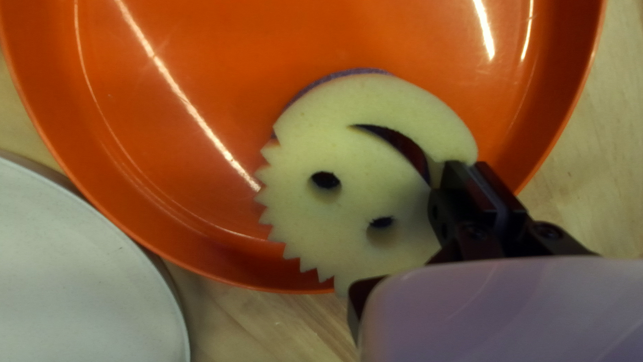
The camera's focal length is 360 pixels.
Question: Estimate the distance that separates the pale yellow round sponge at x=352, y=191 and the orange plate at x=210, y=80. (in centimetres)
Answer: Best guess: 8.8 centimetres.

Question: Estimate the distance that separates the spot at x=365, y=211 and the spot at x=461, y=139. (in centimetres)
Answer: Best guess: 5.2 centimetres.

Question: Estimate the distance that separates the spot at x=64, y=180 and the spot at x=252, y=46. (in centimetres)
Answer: Best guess: 11.6 centimetres.

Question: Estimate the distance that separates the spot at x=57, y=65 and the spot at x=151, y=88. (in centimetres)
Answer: Best guess: 3.9 centimetres.

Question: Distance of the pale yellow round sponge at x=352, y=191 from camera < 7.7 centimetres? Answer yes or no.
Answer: No.

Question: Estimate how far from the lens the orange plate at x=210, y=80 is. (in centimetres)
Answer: 17.5 centimetres from the camera.

